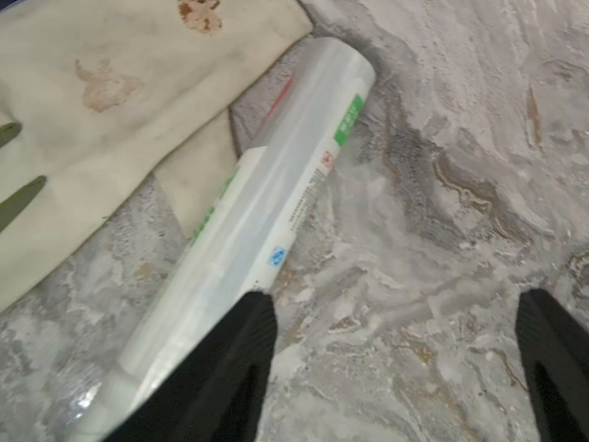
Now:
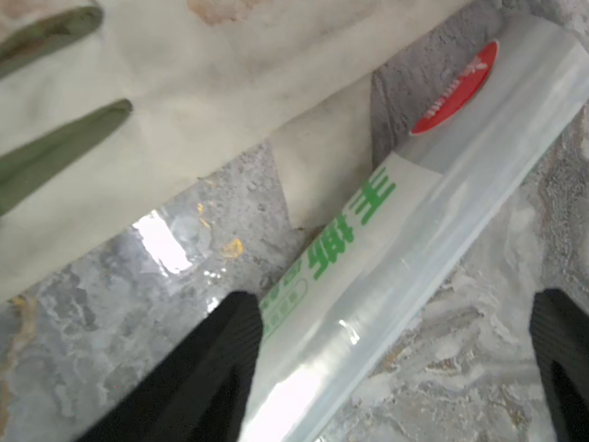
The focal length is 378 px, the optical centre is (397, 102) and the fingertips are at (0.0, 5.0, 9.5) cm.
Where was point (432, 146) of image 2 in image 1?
[266, 137]
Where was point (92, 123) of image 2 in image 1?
[16, 197]
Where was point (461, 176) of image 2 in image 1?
[289, 151]
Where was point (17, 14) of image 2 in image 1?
out of view
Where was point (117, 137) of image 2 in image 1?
[36, 201]
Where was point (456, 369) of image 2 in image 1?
[355, 324]
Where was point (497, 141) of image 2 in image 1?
[312, 122]
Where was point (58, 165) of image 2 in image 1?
out of view
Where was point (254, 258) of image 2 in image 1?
[161, 275]
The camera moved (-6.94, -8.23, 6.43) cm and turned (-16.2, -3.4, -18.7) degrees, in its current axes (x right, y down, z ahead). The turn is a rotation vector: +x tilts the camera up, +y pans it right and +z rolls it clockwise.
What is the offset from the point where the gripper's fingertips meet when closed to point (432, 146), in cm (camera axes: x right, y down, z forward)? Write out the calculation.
Same point in image 1: (266, 137)
Lens distortion: small
Without the rotation = (266, 137) rotated by (16.2, 3.4, 18.7) degrees = (300, -10)
Shift in y = -10 - 146 = -156 px
Pixels from centre = -10 - 102 = -112 px
Depth = (focal length × move down - pixels from centre × move ahead) / shift = (378 × (-8.23) - (-112) × 6.43) / (-156) = (-3110.94 - (-720.16)) / (-156) = -2390.78 / (-156) = 15.3 cm
Right of the camera = (x - centre x) × depth / focal length = (432 - 397) × 15.3 / 378 = 1.4 cm
Down from the camera = (y - centre y) × depth / focal length = (146 - 102) × 15.3 / 378 = 1.8 cm
Offset = (right, down, depth) - fingertips = (1.4, 1.8, 15.3) - (0.0, 5.0, 9.5) = (1.4, -3.2, 5.8) cm
Is that point where the fingertips would close? no
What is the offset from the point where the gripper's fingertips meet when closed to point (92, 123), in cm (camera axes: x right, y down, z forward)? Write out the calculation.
Same point in image 1: (16, 197)
Lens distortion: small
Without the rotation = (16, 197) rotated by (16.2, 3.4, 18.7) degrees = (61, -30)
Shift in y = -30 - 123 = -153 px
Pixels from centre = -30 - 102 = -132 px
Depth = (focal length × move down - pixels from centre × move ahead) / shift = (378 × (-8.23) - (-132) × 6.43) / (-153) = (-3110.94 - (-848.76)) / (-153) = -2262.18 / (-153) = 14.8 cm
Right of the camera = (x - centre x) × depth / focal length = (92 - 397) × 14.8 / 378 = -11.9 cm
Down from the camera = (y - centre y) × depth / focal length = (123 - 102) × 14.8 / 378 = 0.8 cm
Offset = (right, down, depth) - fingertips = (-11.9, 0.8, 14.8) - (0.0, 5.0, 9.5) = (-11.9, -4.2, 5.3) cm
Is that point where the fingertips would close? no
